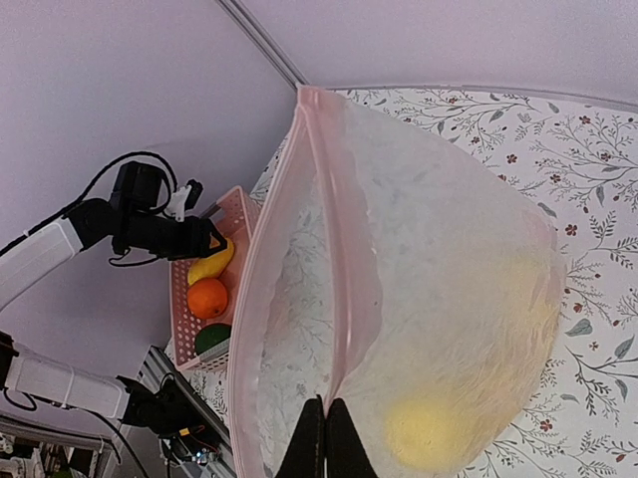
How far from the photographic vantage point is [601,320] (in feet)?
0.936

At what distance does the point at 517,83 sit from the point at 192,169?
65.4 centimetres

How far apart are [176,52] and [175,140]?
18.7 centimetres

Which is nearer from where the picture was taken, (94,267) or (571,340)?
(571,340)

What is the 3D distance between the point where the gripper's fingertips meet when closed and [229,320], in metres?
0.521

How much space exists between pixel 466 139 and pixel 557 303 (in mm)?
293

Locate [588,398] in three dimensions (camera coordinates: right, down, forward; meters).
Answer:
(0.289, 0.174, 0.258)

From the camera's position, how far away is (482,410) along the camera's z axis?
0.296 m

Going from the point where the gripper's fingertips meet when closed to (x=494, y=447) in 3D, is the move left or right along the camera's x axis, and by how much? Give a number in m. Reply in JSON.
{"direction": "right", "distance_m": 0.191}

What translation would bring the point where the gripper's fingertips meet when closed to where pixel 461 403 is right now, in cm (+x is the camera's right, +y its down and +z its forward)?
(13.8, 11.3, 19.6)

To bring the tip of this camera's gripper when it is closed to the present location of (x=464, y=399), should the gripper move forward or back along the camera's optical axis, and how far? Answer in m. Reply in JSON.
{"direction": "forward", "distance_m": 0.197}

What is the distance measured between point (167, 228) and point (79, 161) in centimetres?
23.5

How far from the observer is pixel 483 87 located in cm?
51.9

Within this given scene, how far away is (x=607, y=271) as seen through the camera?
0.302 meters

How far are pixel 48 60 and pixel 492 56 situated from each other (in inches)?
29.93

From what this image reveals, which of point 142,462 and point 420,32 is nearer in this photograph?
point 420,32

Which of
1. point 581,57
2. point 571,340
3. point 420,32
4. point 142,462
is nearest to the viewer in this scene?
point 571,340

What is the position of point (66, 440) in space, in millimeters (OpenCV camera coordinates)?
(-573, 458, 518)

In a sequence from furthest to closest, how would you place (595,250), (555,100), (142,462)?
(142,462)
(555,100)
(595,250)

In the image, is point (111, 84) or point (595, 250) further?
point (111, 84)

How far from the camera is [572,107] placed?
0.407 m

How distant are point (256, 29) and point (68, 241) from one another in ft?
1.952

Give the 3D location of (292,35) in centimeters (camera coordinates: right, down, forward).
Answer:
(-6.2, -44.3, 65.3)

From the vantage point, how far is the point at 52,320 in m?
0.506

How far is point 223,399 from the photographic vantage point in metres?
0.517

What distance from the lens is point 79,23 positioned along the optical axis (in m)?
0.415

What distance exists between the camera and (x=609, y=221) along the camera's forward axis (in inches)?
12.60
